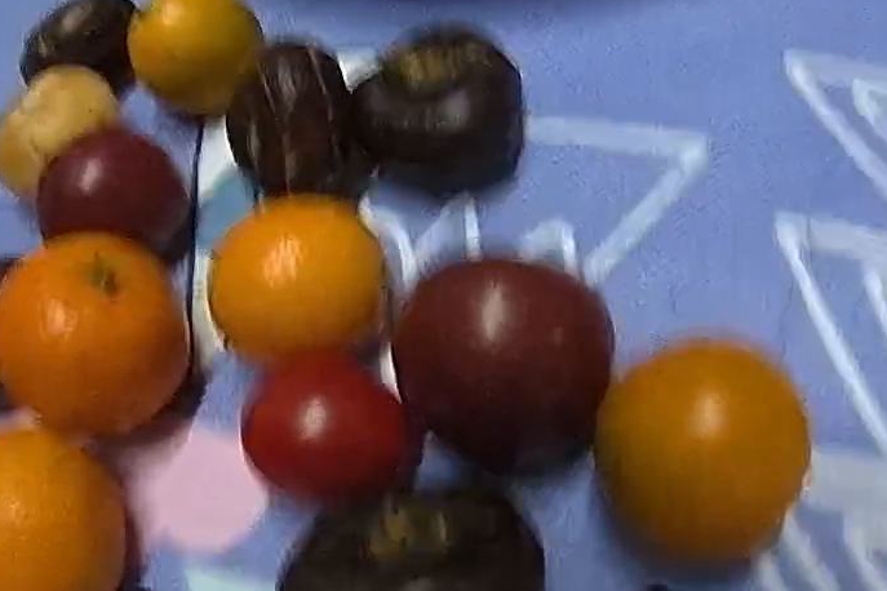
To fit around the dark chestnut-like fruit near (438, 119), the fingers should spread 4cm.
From the viewpoint of this photo, the dark chestnut-like fruit near (438, 119) is 16cm away.
